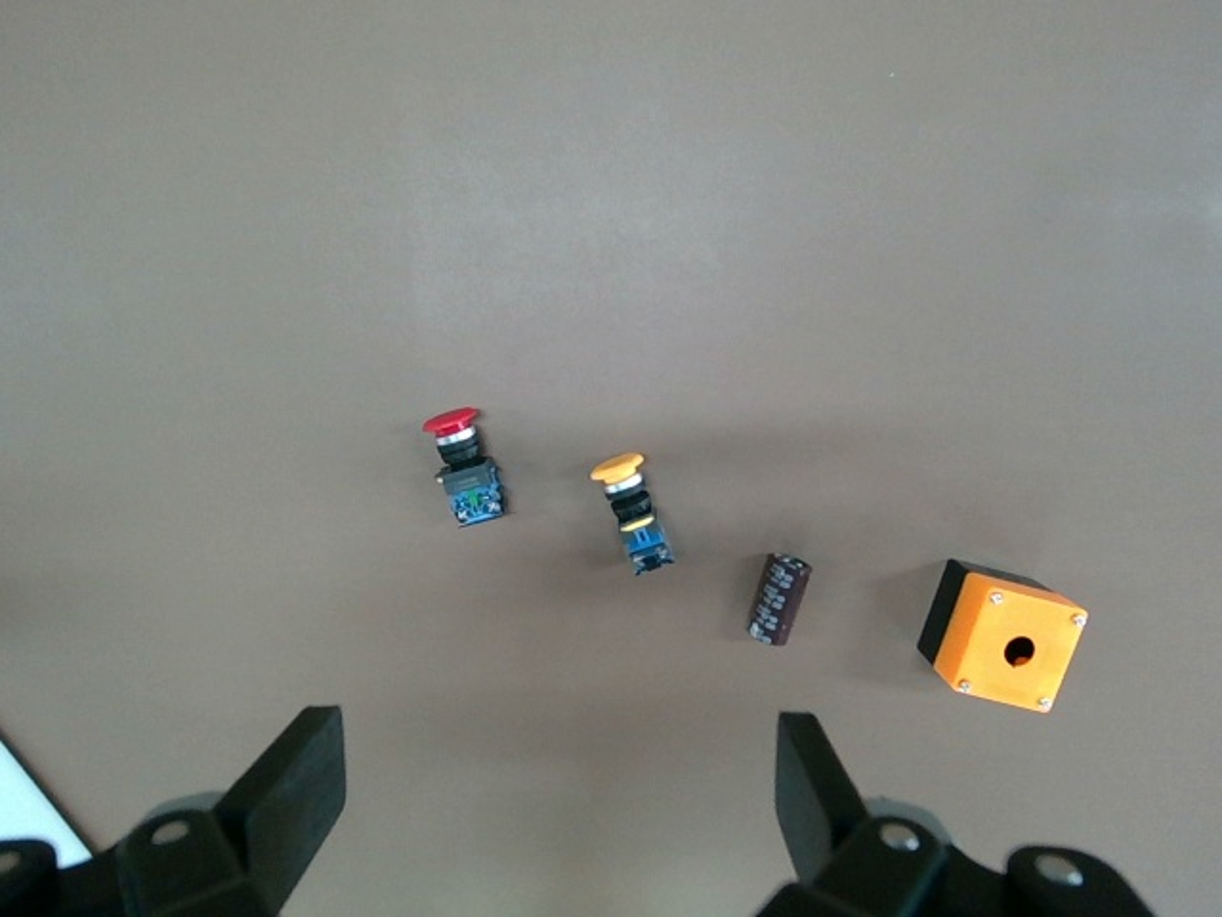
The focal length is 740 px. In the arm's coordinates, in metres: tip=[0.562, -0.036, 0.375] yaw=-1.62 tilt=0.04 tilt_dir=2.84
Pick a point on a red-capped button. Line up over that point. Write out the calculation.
Red-capped button: at (461, 419)
Where the gripper would land: (600, 468)
Gap right in the image ≈ -0.094 m
Gap up in the image ≈ 0.035 m
Image right, in the arm's axes = (cos(yaw), sin(yaw)) = (cos(-1.62), sin(-1.62)) = (-0.049, -0.999)
Image up, in the arm's axes = (-sin(yaw), cos(yaw)) = (0.999, -0.049)
Move = gap right · image right + gap up · image up = -0.094 · (-0.049, -0.999) + 0.035 · (0.999, -0.049) = (0.040, 0.092) m
New position = tip + move = (0.562, -0.036) + (0.040, 0.092) = (0.602, 0.056) m
Length of the move = √(0.040² + 0.092²) = 0.100 m
Lined up already (within 0.02 m)? 0.100 ≥ 0.02, so no
